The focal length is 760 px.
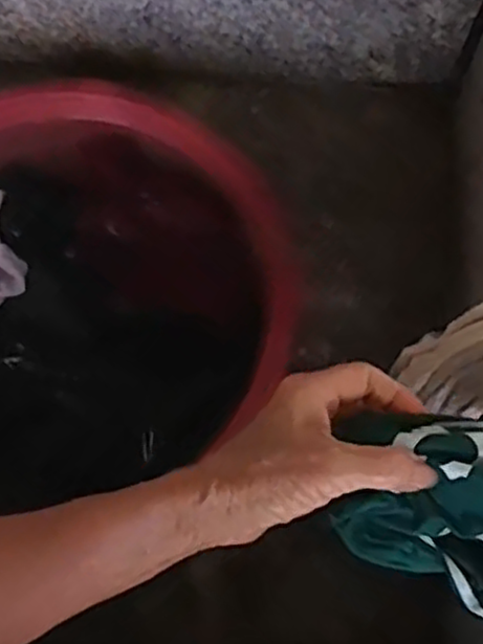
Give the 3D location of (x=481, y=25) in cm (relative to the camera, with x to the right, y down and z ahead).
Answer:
(20.9, -25.8, 66.7)

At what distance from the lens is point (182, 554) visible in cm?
36.2

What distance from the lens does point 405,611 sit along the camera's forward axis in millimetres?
651

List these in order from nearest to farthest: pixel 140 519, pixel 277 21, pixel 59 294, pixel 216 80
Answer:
pixel 140 519 < pixel 59 294 < pixel 277 21 < pixel 216 80

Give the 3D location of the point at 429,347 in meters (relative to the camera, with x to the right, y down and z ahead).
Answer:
(0.126, 0.017, 0.515)

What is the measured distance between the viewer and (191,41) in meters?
0.737

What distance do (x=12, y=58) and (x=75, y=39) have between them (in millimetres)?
82

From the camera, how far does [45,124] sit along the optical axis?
0.655 m

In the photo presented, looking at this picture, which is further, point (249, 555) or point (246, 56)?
point (246, 56)

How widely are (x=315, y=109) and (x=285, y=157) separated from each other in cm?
5.6

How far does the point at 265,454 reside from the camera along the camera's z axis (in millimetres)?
358

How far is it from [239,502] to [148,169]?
14.62 inches

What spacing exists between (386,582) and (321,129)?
17.06 inches

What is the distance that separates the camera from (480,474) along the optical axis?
37.0cm

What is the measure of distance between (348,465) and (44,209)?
1.320ft

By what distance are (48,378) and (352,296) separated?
28.4 cm

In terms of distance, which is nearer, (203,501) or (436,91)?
(203,501)

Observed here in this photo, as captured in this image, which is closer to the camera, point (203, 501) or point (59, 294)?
point (203, 501)

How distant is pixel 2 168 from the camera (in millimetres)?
654

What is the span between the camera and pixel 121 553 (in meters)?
0.342

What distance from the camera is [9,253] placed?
644 mm

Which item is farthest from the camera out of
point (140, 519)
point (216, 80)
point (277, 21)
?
point (216, 80)

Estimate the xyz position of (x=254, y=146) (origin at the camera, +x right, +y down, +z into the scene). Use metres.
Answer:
(0.013, -0.181, 0.788)
